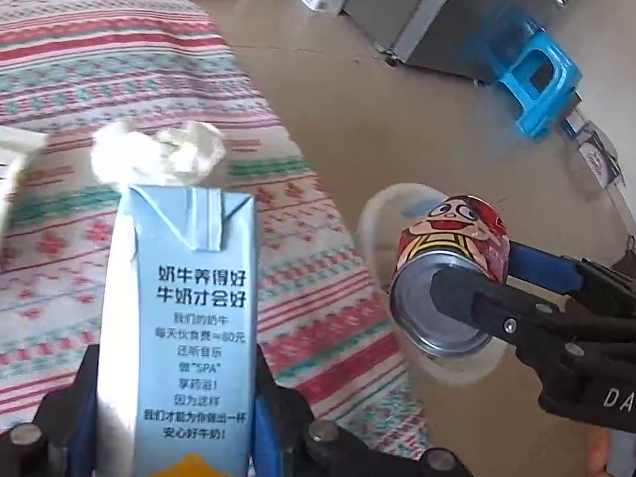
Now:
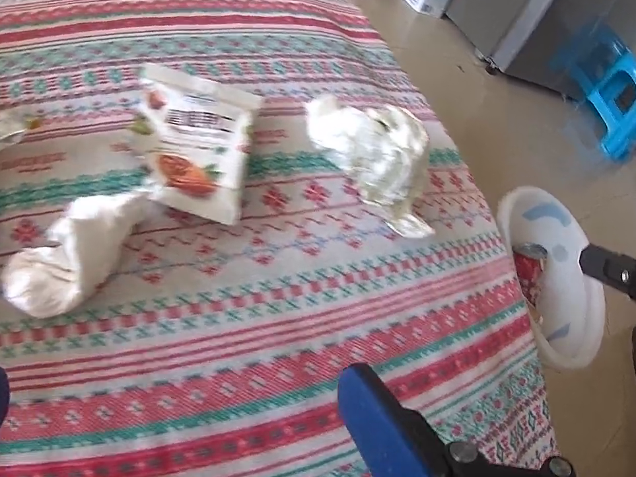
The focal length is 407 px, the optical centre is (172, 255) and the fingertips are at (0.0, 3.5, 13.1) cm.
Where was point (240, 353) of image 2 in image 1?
[2, 413]
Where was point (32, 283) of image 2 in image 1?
out of view
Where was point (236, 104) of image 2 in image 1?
[14, 147]
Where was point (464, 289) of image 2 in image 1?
[293, 319]
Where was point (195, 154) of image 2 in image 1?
out of view
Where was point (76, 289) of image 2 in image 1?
out of view
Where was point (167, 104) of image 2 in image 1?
out of view
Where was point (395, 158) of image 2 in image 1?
[176, 182]
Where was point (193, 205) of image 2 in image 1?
out of view
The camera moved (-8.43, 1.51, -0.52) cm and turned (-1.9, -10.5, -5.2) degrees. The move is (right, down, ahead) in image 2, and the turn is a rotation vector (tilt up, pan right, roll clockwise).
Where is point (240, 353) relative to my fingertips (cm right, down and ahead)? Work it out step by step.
Same point in image 1: (2, 413)
Lens distortion: too large to triangulate
Depth ≈ 18.7 cm
Right of the camera ≈ 3.2 cm
Down from the camera ≈ 4.7 cm
Offset = (right, down, depth) - fingertips = (3.2, 4.7, 18.7) - (0.0, 3.5, 13.1) = (3.2, 1.2, 5.6) cm
Between the fingers? no
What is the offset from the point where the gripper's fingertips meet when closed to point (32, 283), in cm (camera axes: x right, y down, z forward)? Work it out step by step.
Same point in image 1: out of view, so can't triangulate
Depth ≈ 16.9 cm
Right of the camera ≈ -6.1 cm
Down from the camera ≈ 1.2 cm
Offset = (right, down, depth) - fingertips = (-6.1, 1.2, 16.9) - (0.0, 3.5, 13.1) = (-6.1, -2.3, 3.8) cm
Between the fingers? no
